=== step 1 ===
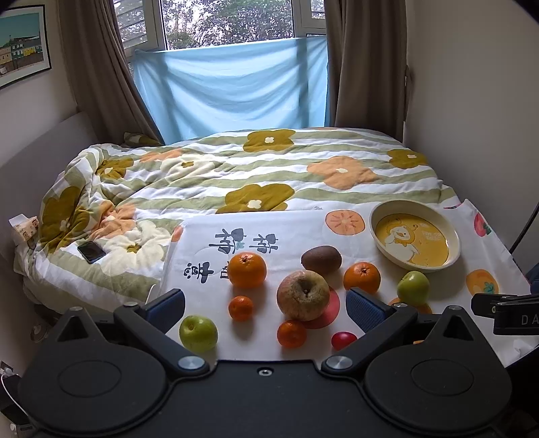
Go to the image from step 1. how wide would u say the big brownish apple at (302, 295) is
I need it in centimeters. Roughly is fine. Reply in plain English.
Edge to edge, the big brownish apple at (302, 295) spans 7 cm.
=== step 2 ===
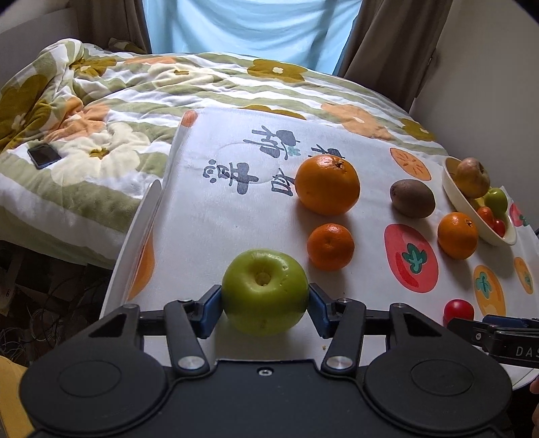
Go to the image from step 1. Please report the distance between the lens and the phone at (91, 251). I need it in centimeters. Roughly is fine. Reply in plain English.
The phone at (91, 251) appears at a camera distance of 77 cm.
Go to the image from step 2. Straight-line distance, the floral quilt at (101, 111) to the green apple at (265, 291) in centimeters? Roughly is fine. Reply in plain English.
In the real scene, the floral quilt at (101, 111) and the green apple at (265, 291) are separated by 84 cm, point to point.
